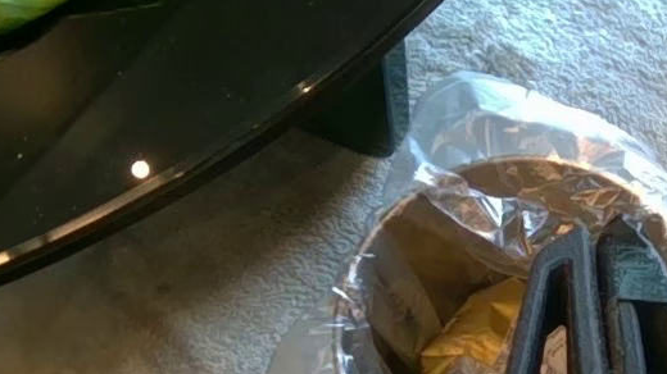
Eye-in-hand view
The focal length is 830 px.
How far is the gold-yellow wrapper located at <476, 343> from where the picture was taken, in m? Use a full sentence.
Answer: Relative to the camera, the gold-yellow wrapper located at <476, 343> sits at a depth of 0.559m.
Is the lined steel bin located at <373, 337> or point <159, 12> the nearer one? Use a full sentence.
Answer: Depth-wise, of the lined steel bin located at <373, 337> and point <159, 12>, the nearer is point <159, 12>.
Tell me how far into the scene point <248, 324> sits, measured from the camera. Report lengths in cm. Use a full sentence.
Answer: Point <248, 324> sits 78.4cm from the camera.
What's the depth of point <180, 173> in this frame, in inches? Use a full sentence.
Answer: Measured from the camera, point <180, 173> is 13.9in away.
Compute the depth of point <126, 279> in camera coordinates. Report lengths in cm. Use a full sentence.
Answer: The z-distance from the camera to point <126, 279> is 83.5cm.
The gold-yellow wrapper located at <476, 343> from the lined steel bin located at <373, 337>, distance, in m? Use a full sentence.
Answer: Taking depth into account, the gold-yellow wrapper located at <476, 343> and the lined steel bin located at <373, 337> are 0.109m apart.
